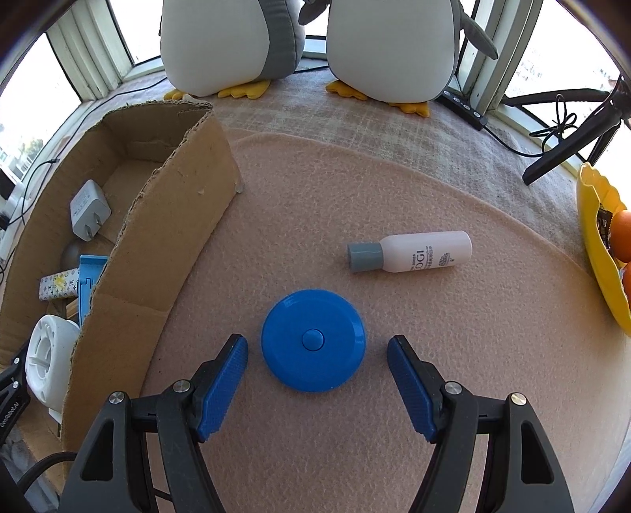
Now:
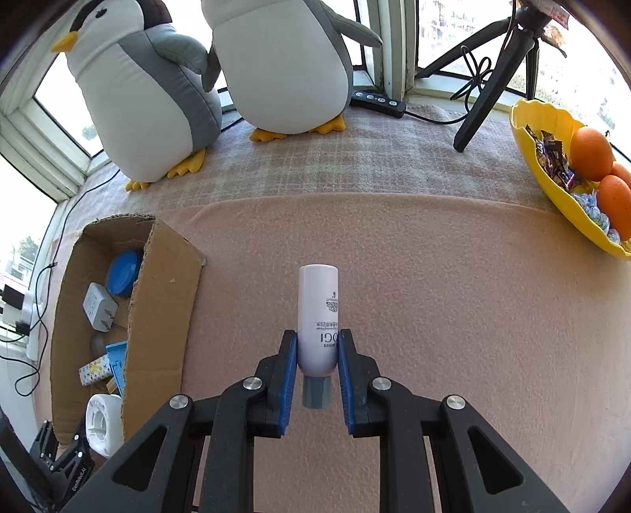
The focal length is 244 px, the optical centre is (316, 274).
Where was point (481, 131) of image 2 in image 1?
[545, 175]
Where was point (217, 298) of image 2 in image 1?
[245, 236]
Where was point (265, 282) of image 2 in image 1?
[315, 235]
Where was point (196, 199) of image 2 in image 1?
[247, 123]
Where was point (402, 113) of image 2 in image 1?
[481, 127]
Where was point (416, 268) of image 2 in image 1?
[479, 275]
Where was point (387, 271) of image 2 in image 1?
[453, 268]
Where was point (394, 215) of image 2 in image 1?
[467, 215]
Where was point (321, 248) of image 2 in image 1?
[390, 219]
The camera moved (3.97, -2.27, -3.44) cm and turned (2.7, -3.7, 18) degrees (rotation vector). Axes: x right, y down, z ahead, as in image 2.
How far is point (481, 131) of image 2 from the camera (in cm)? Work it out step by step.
Match in image 1: (545, 175)
Lens distortion: too large to triangulate
Depth by eye ≈ 19.6 cm
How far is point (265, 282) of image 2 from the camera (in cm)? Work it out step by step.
Match in image 1: (315, 235)
Lens distortion: small
With the camera's turn undone = (315, 235) rotated by (-2.7, 3.7, -18) degrees = (320, 246)
Parallax in x = 320 - 265 = 55 px
Pixels from centre = 320 - 316 = 4 px
Depth = (focal length · move right - pixels from centre · move ahead) / parallax = (244 · 3.97 - 4 · (-3.44)) / 55 = (968.68 - (-13.76)) / 55 = 982.44 / 55 = 17.9 cm
